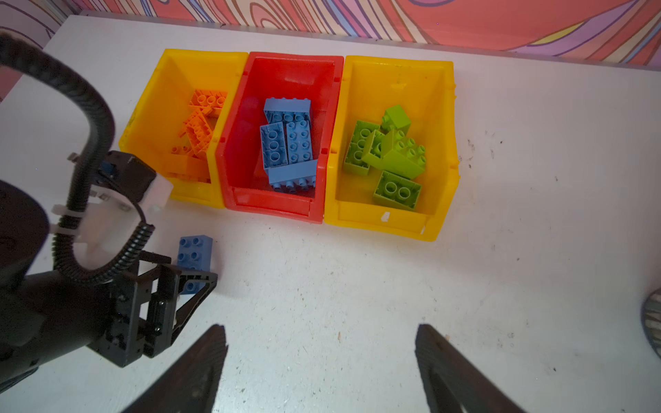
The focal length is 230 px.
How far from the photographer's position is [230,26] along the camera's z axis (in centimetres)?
45.6

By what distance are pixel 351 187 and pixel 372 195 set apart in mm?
29

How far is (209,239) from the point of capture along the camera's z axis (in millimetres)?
288

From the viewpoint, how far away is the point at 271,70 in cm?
30.4

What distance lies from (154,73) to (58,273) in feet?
0.83

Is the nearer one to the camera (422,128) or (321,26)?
(422,128)

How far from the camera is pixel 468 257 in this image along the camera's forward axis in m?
0.27

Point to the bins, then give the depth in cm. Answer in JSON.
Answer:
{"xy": [276, 210], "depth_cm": 27.0}

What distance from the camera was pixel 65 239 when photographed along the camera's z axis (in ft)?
0.49

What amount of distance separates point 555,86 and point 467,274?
1.002ft

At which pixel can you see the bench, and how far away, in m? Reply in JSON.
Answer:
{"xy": [357, 286], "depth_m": 0.266}

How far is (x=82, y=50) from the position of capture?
450mm

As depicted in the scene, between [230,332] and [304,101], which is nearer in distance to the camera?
[230,332]

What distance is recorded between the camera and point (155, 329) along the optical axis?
0.19 m

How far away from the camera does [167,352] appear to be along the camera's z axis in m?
0.26

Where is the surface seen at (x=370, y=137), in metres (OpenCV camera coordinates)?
(0.061, -0.078, 0.281)

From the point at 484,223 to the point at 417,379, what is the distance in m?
0.18

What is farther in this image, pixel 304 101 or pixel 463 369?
pixel 304 101

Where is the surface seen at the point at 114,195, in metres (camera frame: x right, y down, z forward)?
(-0.162, -0.008, 0.182)
